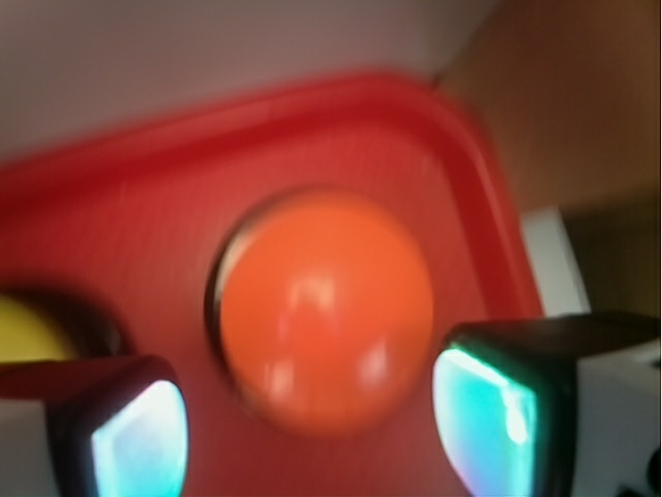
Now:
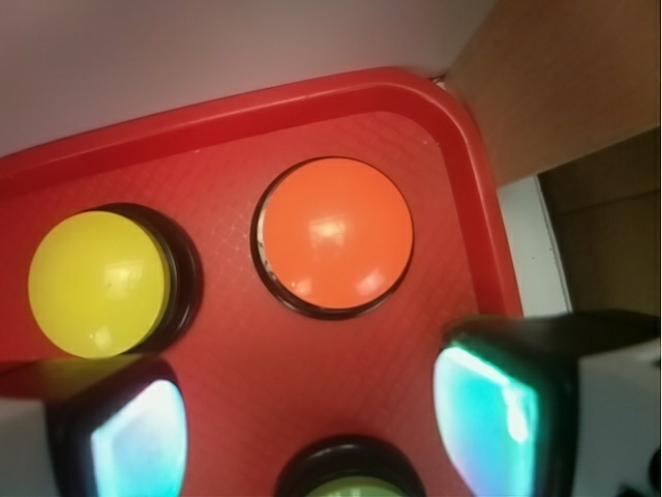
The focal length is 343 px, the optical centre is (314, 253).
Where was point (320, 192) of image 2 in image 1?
[302, 240]
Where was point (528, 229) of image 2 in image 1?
[550, 258]
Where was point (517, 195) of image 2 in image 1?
[535, 218]
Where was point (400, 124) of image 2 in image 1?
[392, 139]
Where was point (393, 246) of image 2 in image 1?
[410, 310]
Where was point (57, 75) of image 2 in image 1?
out of view
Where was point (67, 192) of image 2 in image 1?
out of view
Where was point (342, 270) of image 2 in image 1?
[343, 352]
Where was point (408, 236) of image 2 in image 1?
[428, 293]
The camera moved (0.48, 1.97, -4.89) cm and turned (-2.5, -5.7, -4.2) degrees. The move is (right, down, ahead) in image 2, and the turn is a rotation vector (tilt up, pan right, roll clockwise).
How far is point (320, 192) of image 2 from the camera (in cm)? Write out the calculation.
Same point in image 1: (302, 240)
Lens distortion: small
Corrected for the turn = (302, 240) rotated by (2.5, 5.7, 4.2) degrees = (338, 225)
Disparity in y = 225 - 192 = 33 px
Pixels from centre = 225 - 253 = -28 px
Depth = (focal length * move down - pixels from centre * move ahead) / disparity = (343 * 1.97 - (-28) * (-4.89)) / 33 = (675.71 - 136.92) / 33 = 538.79 / 33 = 16.3 cm
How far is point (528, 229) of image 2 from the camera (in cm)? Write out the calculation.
Same point in image 1: (550, 258)
Lens distortion: too large to triangulate
Depth: about 20.3 cm
